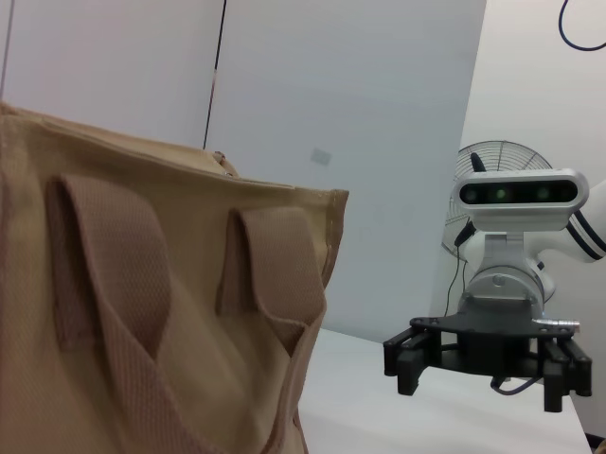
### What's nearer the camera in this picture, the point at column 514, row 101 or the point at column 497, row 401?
The point at column 497, row 401

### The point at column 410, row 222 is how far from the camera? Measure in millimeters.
863 mm

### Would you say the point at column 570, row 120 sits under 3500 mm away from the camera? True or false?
True

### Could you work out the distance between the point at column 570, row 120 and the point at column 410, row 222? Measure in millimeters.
1829 mm

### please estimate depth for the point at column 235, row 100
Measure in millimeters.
920 mm

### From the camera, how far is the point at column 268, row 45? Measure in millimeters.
900 mm

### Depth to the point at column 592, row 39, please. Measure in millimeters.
2276 mm

